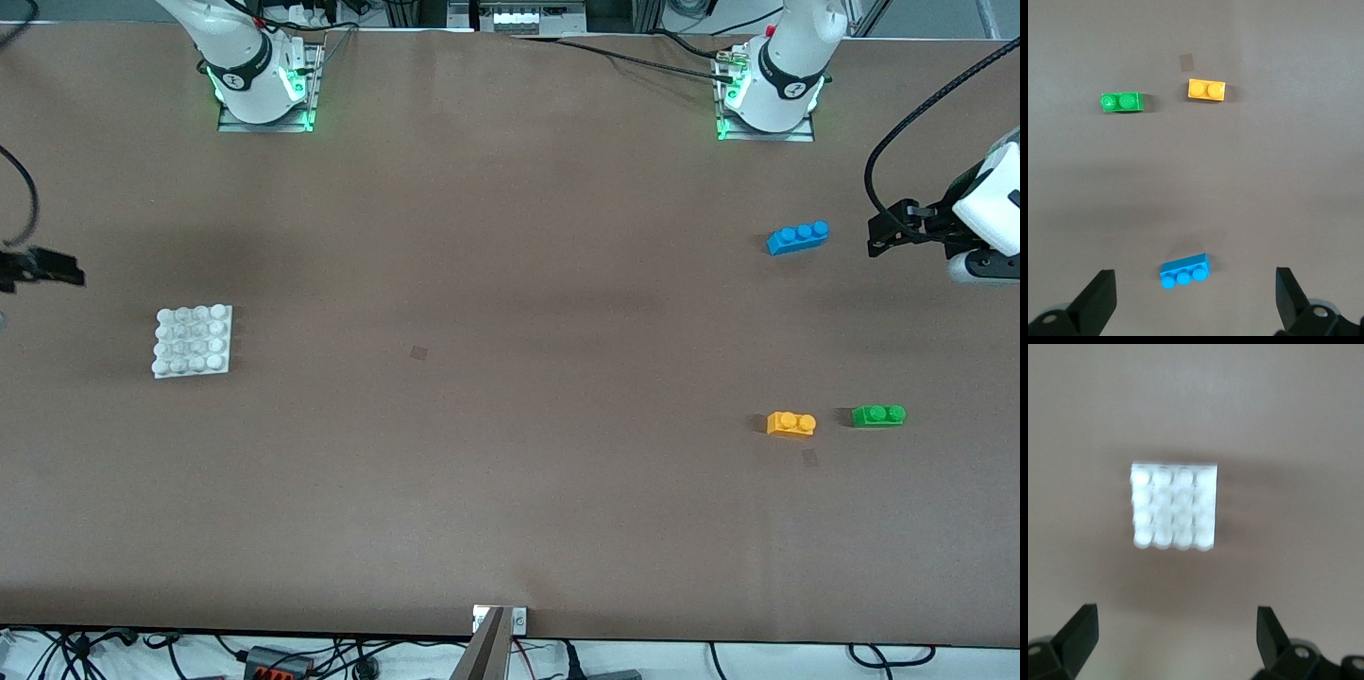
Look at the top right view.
> Horizontally speaking, is the blue brick near (1184,270) right of the tool tip?
No.
> How far in front of the tool tip does the blue brick near (1184,270) sit along the tool axis, ignoring sideways offset?
36.0cm forward.
> How far is the yellow block near (1207,91) from my fingertips?
The yellow block near (1207,91) is 36.6cm away.
